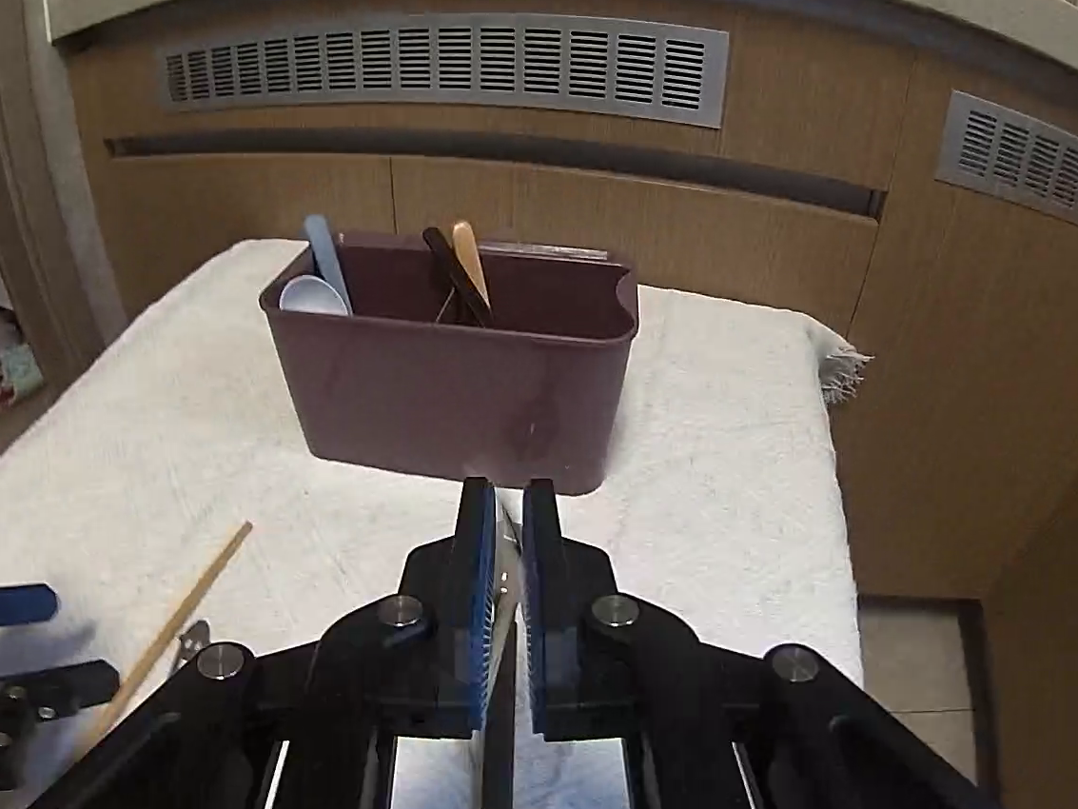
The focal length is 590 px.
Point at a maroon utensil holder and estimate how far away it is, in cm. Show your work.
Location: (513, 403)
Edges: (272, 333), (623, 378)
Size in pixels = √((623 - 272)² + (378 - 333)²) = 354 px
Real size ≈ 17.7 cm
Depth = focal length · real size / size in pixels = 590 · 17.7 / 354 = 29.5 cm
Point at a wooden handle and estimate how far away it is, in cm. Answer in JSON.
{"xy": [185, 609], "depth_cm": 24.1}
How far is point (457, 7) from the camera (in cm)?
42.8
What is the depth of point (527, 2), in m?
0.412
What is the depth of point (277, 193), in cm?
57.9
